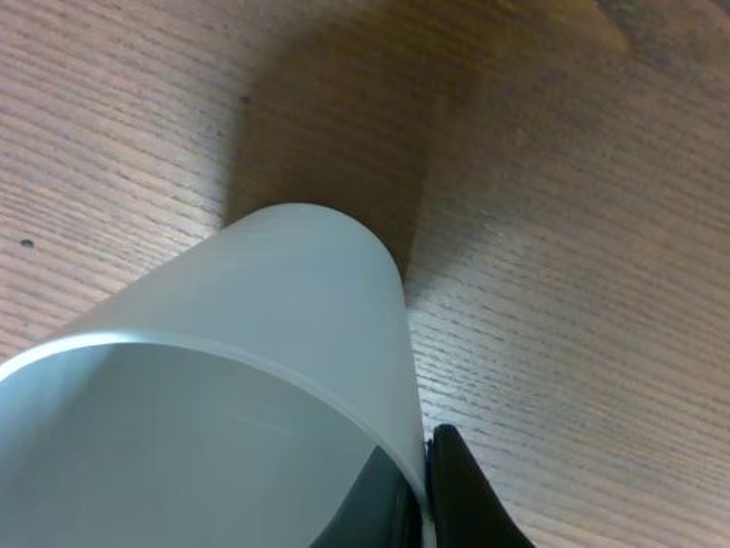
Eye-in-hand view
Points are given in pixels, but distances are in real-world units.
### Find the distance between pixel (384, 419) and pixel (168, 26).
around 4.4 inches

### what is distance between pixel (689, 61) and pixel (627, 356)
around 3.5 inches

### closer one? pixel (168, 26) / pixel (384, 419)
pixel (384, 419)

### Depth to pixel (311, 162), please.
around 5.4 inches

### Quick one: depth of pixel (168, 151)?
around 5.5 inches

